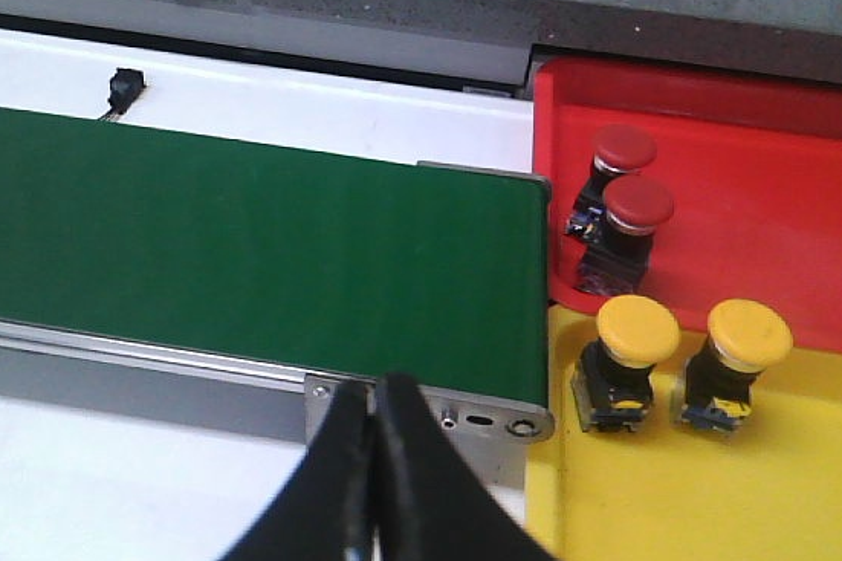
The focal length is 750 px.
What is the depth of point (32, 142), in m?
0.443
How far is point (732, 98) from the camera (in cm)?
57.5
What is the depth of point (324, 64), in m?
0.624
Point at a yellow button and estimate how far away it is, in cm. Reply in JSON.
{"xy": [636, 326], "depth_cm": 36.0}
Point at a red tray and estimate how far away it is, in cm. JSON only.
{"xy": [767, 225], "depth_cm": 51.7}
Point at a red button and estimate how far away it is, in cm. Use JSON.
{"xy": [622, 145], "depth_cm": 45.2}
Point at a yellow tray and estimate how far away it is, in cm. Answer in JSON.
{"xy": [679, 520], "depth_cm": 37.1}
